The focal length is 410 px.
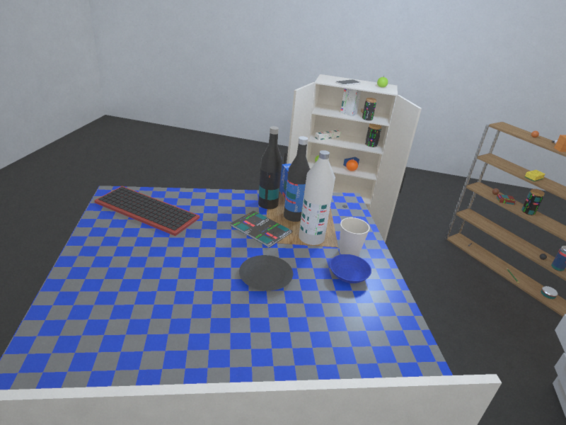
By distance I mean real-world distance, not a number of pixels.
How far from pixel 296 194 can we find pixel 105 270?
2.100ft

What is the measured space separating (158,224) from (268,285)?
0.449 metres

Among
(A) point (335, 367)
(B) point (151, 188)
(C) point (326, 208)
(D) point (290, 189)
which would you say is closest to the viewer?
(A) point (335, 367)

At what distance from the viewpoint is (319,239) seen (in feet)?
4.431

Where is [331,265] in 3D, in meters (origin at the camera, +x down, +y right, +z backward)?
(0.158, 0.145, -1.235)

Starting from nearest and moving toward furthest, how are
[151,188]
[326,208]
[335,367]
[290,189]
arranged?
[335,367] → [326,208] → [290,189] → [151,188]

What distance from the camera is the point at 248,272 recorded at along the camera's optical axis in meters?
1.204

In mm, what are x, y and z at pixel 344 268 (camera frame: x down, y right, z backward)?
(171, 188, -1265)

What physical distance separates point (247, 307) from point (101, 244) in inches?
20.31

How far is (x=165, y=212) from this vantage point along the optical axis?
4.647 ft

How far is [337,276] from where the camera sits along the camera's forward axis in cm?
119.3

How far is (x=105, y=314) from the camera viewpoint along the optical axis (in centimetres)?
103.3

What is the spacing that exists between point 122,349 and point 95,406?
22.6cm

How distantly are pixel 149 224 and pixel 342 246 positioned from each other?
63.6cm

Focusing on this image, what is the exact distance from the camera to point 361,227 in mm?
1321

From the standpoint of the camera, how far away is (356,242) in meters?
1.271

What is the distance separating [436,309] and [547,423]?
2.370 feet

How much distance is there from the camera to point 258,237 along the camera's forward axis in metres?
1.349

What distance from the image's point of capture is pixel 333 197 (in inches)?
64.55

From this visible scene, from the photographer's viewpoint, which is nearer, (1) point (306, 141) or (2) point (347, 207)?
(1) point (306, 141)

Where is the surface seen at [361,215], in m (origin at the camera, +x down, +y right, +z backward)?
(0.012, 0.293, -1.544)

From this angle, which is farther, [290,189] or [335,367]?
[290,189]
